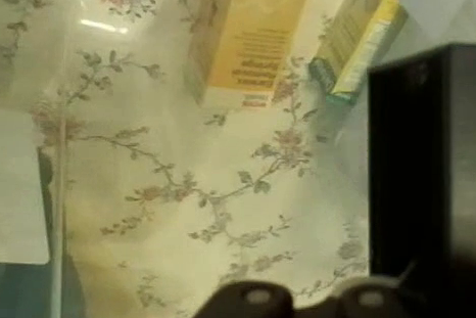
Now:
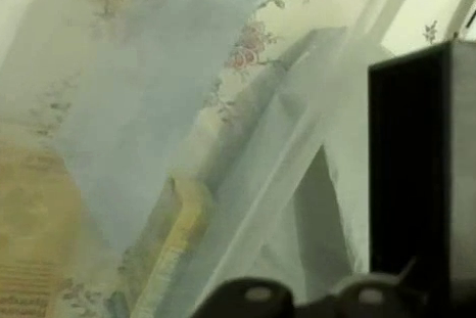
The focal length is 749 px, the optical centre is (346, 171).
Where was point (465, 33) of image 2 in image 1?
out of view
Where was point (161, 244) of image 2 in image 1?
[371, 16]
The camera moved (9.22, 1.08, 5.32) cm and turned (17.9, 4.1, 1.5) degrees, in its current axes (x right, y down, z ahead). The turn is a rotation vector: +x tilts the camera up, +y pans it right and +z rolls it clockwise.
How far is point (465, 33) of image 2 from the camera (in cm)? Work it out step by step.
Match in image 1: out of view, so can't triangulate
Depth by eye: about 48.5 cm
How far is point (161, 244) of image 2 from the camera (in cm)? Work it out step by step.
Match in image 1: (371, 16)
Lens distortion: small
With the camera's turn undone = (371, 16) rotated by (-17.9, -4.1, -1.5) degrees = (316, 253)
Shift in x = 316 - 161 = 155 px
Pixels from centre = 316 - 346 = -30 px
Depth = (focal length * move right - pixels from centre * move ahead) / shift = (749 * 9.22 - (-30) * 5.32) / 155 = (6905.78 - (-159.6)) / 155 = 7065.38 / 155 = 45.6 cm
